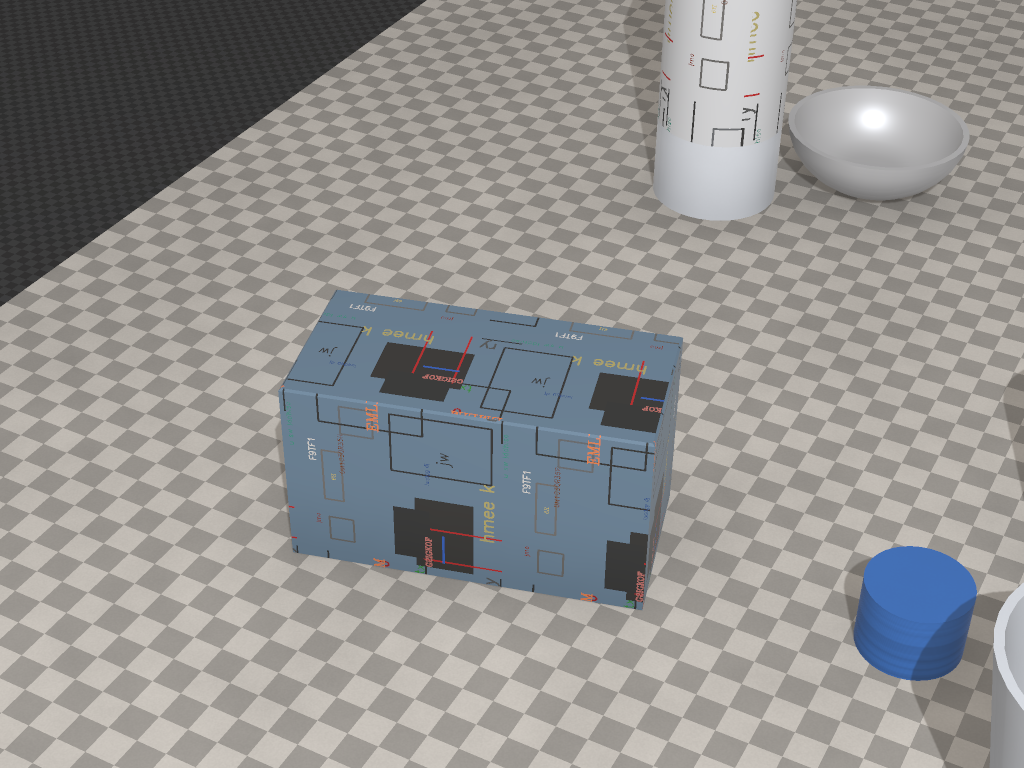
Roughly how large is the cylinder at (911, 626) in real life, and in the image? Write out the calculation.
True size ≈ 4.6 cm
Edges: (901, 678), (927, 548)
Size in pixels = √((927 - 901)² + (678 - 548)²) = 133 px
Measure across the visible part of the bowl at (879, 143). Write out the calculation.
True size ≈ 8.5 cm
Edges: (792, 143), (967, 143)
Size in pixels = 967 - 792 = 175 px
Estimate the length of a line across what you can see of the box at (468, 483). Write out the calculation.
True size ≈ 9.7 cm
Edges: (455, 578), (492, 311)
Size in pixels = √((492 - 455)² + (578 - 311)²) = 270 px
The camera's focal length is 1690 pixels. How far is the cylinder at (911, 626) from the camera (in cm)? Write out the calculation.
Distance = focal length · true size / size in pixels = 1690 · 4.6 / 133 = 58.5 cm
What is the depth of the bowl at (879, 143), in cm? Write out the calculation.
Distance = focal length · true size / size in pixels = 1690 · 8.5 / 175 = 82.1 cm
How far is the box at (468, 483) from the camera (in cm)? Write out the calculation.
Distance = focal length · true size / size in pixels = 1690 · 9.7 / 270 = 60.7 cm
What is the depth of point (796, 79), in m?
0.938
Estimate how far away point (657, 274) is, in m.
0.777
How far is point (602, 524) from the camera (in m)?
0.580
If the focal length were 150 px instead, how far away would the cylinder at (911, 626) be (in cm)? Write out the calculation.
Distance = focal length · true size / size in pixels = 150 · 4.6 / 133 = 5.2 cm
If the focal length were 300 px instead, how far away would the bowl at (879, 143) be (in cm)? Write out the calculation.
Distance = focal length · true size / size in pixels = 300 · 8.5 / 175 = 14.6 cm
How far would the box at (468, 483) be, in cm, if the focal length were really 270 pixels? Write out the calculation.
Distance = focal length · true size / size in pixels = 270 · 9.7 / 270 = 9.7 cm
